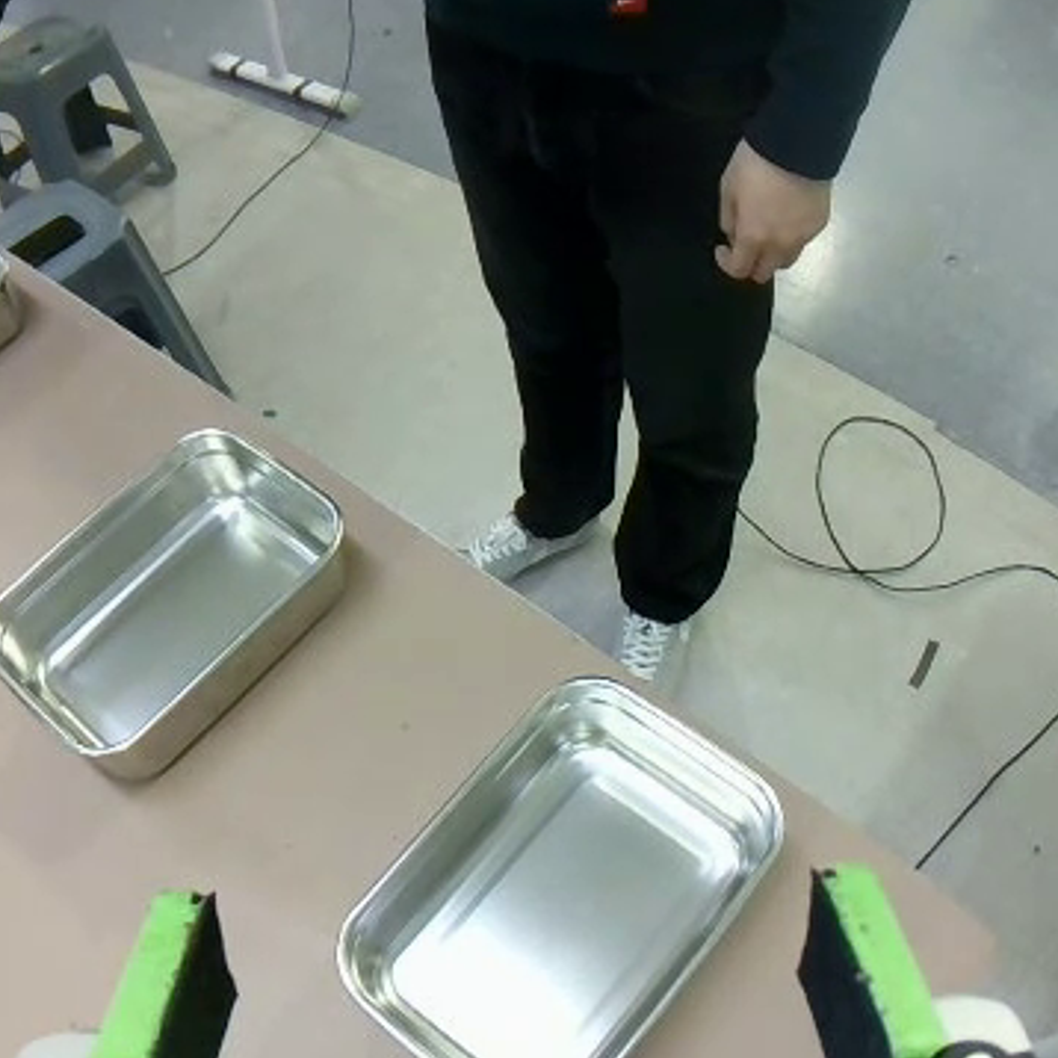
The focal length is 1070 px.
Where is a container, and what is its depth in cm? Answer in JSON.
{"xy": [533, 932], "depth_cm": 47.9}
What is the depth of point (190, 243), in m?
2.178
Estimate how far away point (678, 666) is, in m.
1.516
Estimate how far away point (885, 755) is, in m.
1.443
